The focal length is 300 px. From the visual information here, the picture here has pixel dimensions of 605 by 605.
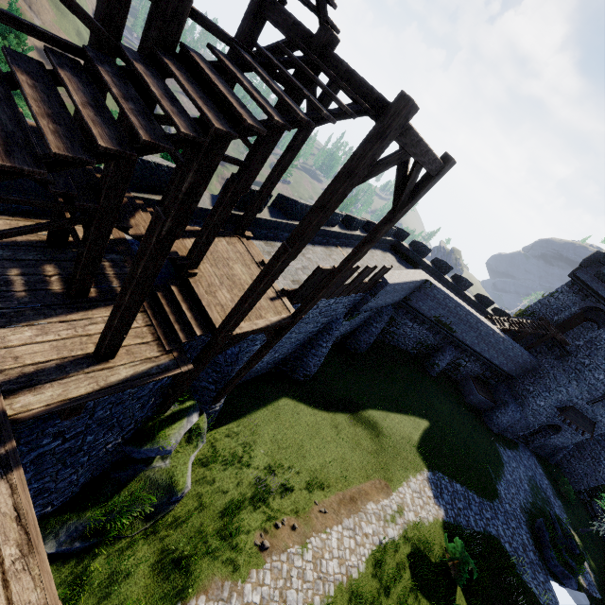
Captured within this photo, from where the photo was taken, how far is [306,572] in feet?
36.3

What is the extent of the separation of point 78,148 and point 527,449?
140 ft

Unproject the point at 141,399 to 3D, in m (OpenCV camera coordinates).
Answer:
(-4.27, 2.57, 8.01)

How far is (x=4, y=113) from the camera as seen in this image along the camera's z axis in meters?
2.88

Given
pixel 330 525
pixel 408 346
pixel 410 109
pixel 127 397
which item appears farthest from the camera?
pixel 408 346

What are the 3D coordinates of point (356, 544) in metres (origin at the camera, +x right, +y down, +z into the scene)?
(2.33, 10.38, 12.95)

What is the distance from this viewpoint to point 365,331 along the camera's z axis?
25.8 m

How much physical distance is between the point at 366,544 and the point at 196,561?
7.45m

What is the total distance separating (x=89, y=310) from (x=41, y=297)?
2.77 ft

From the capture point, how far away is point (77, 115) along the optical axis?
5.30 m

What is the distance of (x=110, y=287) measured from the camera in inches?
284

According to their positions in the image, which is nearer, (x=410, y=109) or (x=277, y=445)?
(x=410, y=109)

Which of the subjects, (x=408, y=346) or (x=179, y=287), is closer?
(x=179, y=287)

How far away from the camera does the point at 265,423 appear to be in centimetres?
1634

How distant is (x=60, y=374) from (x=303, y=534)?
11253 millimetres

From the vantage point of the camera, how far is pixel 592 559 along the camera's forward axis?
24797 millimetres

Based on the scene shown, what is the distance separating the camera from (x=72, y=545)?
8328mm

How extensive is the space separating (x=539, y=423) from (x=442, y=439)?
14.8 meters

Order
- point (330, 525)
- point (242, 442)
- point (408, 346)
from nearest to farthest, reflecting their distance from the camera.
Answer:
point (330, 525) < point (242, 442) < point (408, 346)

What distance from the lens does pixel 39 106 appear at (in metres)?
2.91

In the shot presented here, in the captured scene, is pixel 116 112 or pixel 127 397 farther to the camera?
pixel 116 112

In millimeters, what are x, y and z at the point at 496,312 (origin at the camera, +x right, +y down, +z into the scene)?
(20119, 1028, 31328)

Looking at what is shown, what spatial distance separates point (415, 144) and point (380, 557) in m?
16.1
